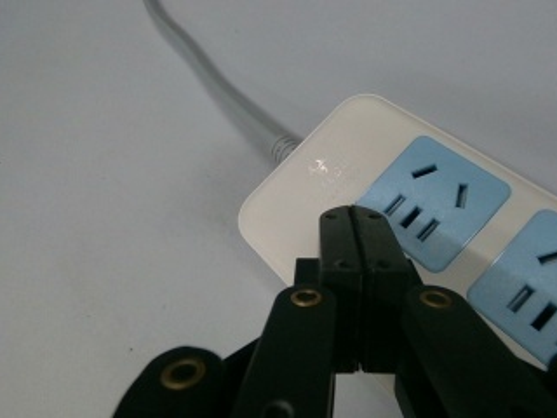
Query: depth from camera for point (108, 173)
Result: 21.7 cm
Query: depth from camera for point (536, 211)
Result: 9.7 cm
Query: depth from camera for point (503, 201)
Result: 10.2 cm
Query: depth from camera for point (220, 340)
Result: 14.9 cm
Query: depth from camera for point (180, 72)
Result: 23.0 cm
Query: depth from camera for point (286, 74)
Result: 19.5 cm
